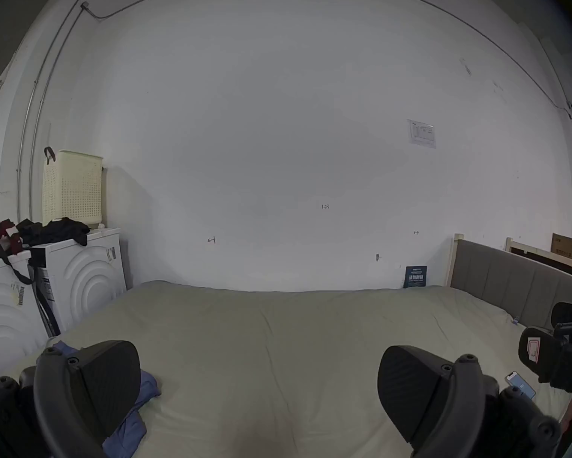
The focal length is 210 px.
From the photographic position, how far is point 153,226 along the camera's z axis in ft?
3.76

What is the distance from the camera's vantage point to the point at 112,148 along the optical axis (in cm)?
108.1

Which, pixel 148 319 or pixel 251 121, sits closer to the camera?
pixel 148 319

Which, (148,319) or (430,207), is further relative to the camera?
(430,207)

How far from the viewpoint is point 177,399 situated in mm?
352

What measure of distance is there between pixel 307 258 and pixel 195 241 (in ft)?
2.14

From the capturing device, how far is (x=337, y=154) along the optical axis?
1136 mm

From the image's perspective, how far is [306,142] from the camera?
112.6cm

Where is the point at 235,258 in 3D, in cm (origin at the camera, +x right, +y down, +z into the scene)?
(-28.7, 16.5, 117.3)

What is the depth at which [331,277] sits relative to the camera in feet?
3.93

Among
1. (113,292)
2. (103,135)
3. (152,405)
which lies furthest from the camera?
(103,135)

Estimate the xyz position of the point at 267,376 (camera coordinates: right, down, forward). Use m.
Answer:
(-0.040, 0.396, 0.481)

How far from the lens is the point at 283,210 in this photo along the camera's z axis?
115.8 centimetres

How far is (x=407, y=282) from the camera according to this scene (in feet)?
3.99

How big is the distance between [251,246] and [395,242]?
0.86 m

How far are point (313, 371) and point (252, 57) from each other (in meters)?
1.60

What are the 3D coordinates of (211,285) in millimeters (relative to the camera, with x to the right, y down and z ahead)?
(-442, 335, 1184)

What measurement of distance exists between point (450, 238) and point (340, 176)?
35.32 inches

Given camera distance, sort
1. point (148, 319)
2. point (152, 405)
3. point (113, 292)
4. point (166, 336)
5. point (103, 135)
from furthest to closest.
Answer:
1. point (103, 135)
2. point (113, 292)
3. point (148, 319)
4. point (166, 336)
5. point (152, 405)

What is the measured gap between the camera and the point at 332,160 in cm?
113.9

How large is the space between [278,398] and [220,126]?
127.3 centimetres

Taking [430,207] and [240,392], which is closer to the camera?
[240,392]

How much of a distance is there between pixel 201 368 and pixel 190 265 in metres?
0.79
